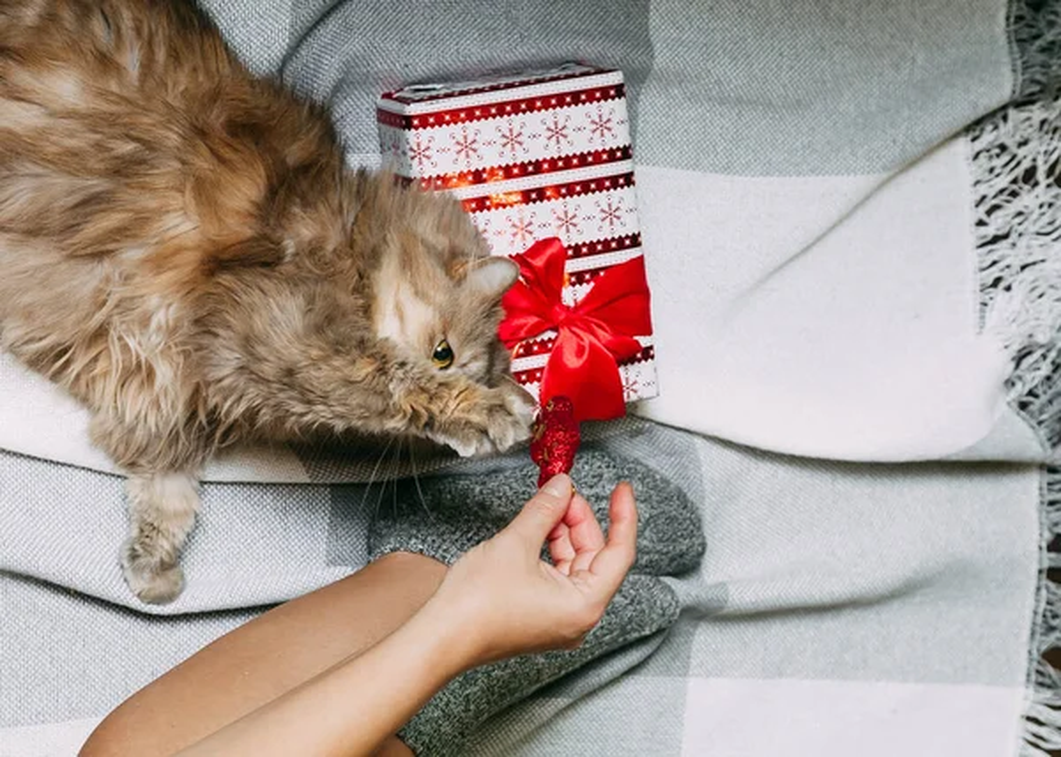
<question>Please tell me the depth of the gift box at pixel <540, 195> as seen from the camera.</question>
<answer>About 118 cm</answer>
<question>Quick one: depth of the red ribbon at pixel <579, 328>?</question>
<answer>About 119 cm</answer>
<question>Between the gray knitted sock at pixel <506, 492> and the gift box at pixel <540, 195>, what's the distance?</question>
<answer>About 22 cm</answer>
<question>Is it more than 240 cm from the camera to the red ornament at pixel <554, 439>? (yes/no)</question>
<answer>No</answer>
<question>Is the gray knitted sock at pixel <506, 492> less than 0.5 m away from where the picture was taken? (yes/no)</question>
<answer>No</answer>
